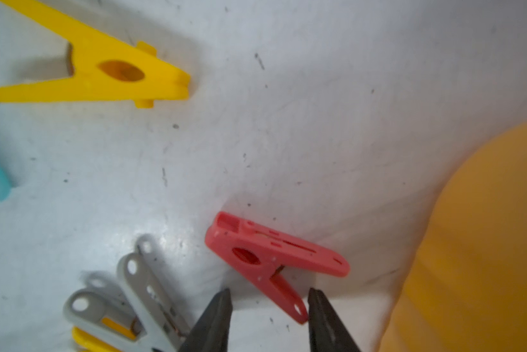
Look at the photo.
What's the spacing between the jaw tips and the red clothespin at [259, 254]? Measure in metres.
Around 0.032 metres to the red clothespin at [259, 254].
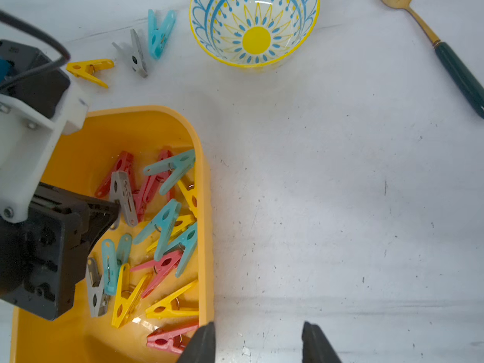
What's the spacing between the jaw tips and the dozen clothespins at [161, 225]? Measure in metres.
Around 0.183 metres to the dozen clothespins at [161, 225].
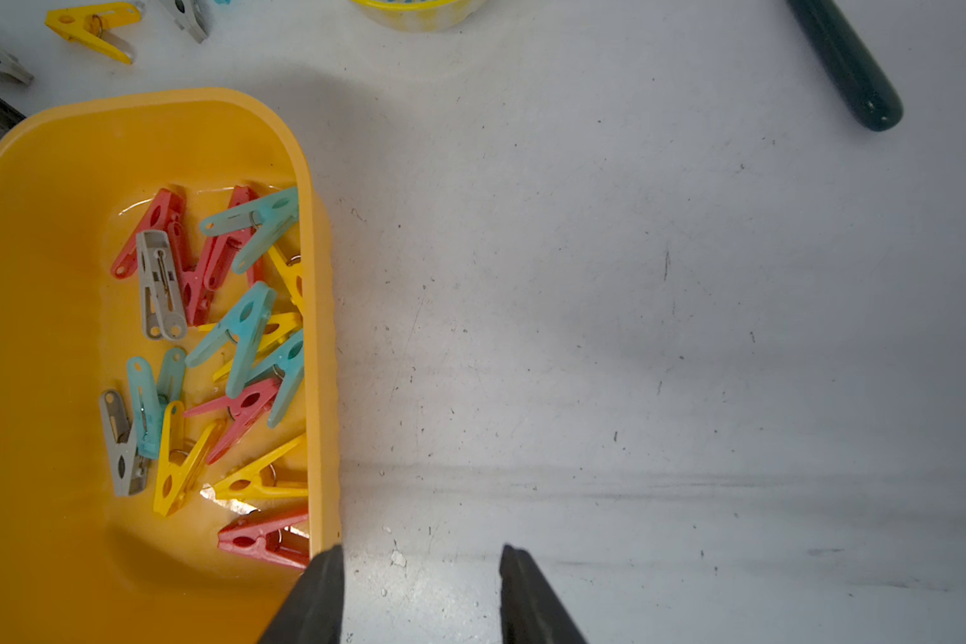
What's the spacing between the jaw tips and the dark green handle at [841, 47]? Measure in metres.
Around 0.293 metres to the dark green handle at [841, 47].
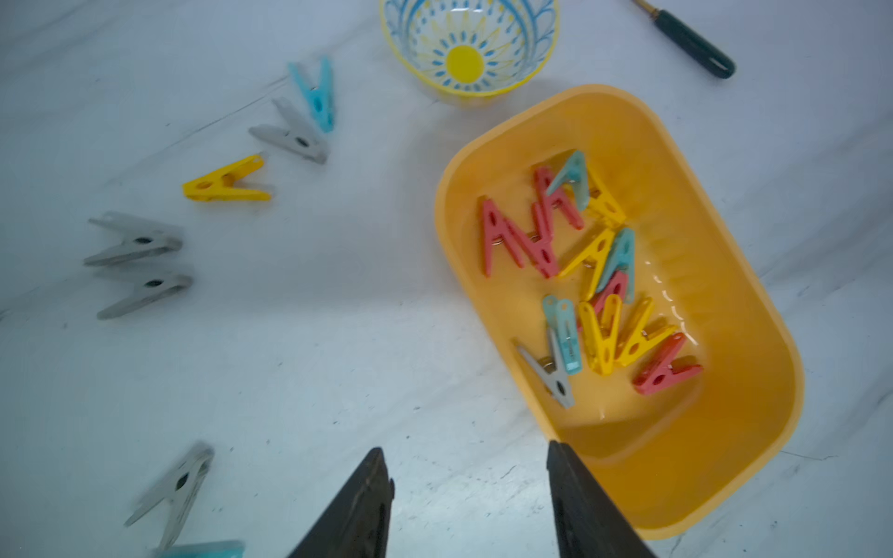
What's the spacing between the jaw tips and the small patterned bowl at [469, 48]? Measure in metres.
Around 0.280 metres to the small patterned bowl at [469, 48].
